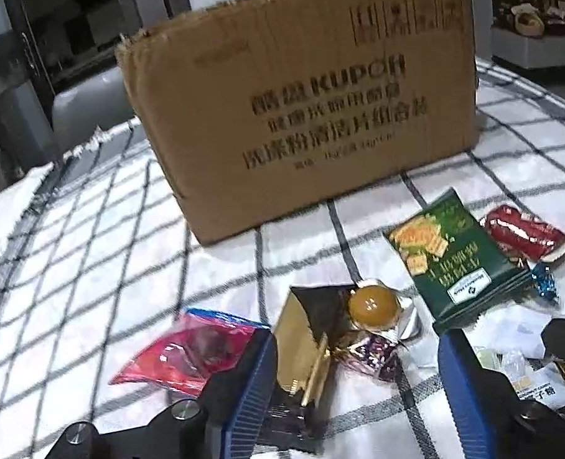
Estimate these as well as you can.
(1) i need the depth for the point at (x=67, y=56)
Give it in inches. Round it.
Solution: Approx. 124in
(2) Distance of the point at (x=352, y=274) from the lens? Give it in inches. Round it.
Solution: Approx. 9in
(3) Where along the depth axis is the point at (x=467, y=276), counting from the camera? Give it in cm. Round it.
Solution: Approx. 17cm
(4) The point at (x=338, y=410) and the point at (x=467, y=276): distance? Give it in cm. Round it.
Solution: Approx. 9cm
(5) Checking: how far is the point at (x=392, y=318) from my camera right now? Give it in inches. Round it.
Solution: Approx. 7in
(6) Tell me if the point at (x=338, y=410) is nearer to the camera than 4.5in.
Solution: Nope
